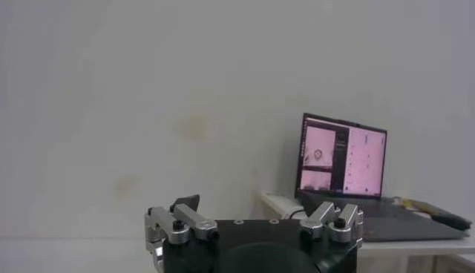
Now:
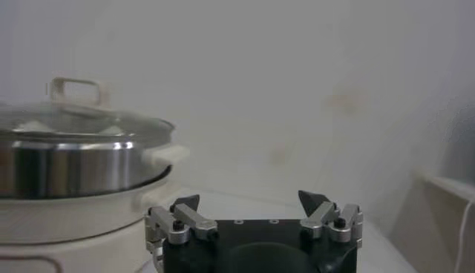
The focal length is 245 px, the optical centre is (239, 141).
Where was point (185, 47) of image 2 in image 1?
out of view
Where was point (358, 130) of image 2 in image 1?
[204, 156]
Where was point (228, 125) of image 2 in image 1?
[57, 155]
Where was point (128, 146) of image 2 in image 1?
out of view
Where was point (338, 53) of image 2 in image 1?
[181, 81]
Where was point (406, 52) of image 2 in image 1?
[241, 86]
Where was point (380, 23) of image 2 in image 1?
[219, 58]
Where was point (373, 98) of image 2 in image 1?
[216, 126]
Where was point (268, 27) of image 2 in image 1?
[106, 49]
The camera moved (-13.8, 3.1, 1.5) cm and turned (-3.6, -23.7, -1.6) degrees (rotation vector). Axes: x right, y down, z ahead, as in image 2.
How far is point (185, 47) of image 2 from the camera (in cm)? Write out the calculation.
Match in image 1: out of view, so can't triangulate
Estimated depth ≈ 70.0 cm
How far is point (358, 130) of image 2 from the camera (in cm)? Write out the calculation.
Match in image 1: (204, 156)
Lens distortion: small
With the camera's turn undone = (204, 156) rotated by (3.6, 23.7, 1.6) degrees = (307, 141)
Shift in x = 307 − 358 = -51 px
Pixels from centre = 307 − 239 = 68 px
Depth = (focal length × move right − pixels from centre × move ahead) / shift = (245 × (-13.8) − 68 × 1.5) / (-51) = (-3381 − 102) / (-51) = -3483 / (-51) = 68.3 cm
